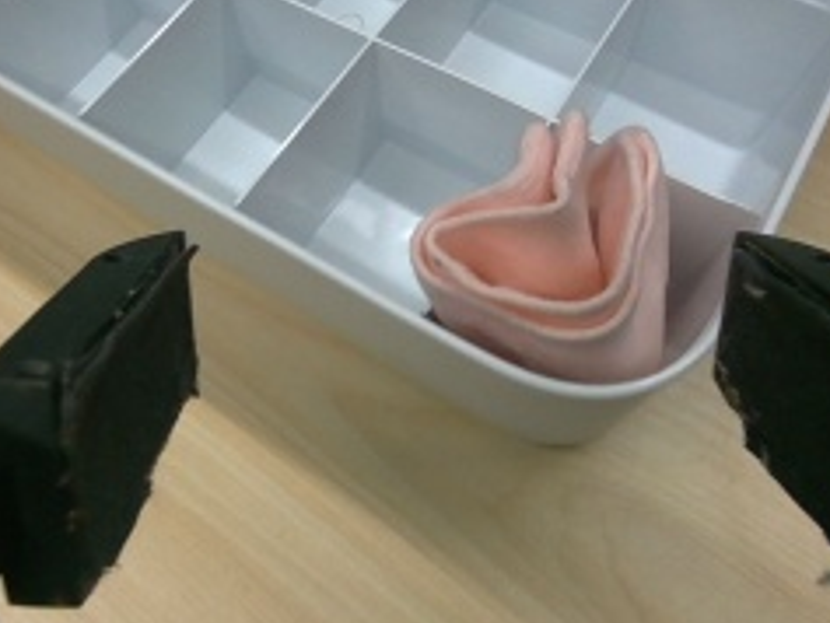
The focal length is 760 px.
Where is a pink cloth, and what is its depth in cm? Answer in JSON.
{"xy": [537, 253], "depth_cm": 18.5}
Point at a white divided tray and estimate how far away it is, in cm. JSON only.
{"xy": [271, 5], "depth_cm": 25.6}
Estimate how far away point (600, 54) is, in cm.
24.2
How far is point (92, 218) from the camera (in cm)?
28.0
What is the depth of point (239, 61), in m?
0.291
